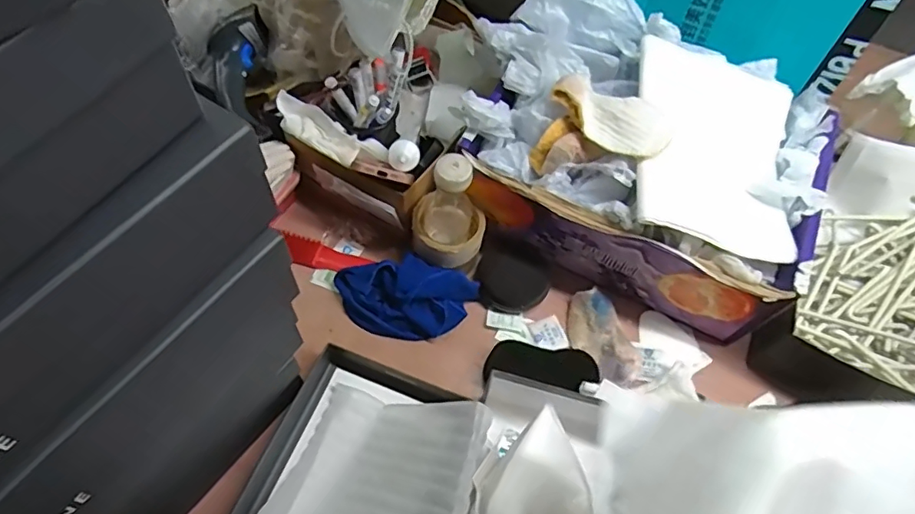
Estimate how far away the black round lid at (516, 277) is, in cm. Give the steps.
Opposite edges: (474, 278), (549, 278)
Actual size ≈ 9.6 cm
Apparent size = 549 - 474 = 75 px
Focal length ≈ 550 px
Distance from the camera = focal length · actual size / apparent size = 550 · 9.6 / 75 = 70.4 cm
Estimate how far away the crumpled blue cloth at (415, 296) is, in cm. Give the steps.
Opposite edges: (347, 315), (477, 282)
Actual size ≈ 16.5 cm
Apparent size = √((477 - 347)² + (315 - 282)²) = 134 px
Distance from the camera = focal length · actual size / apparent size = 550 · 16.5 / 134 = 67.7 cm
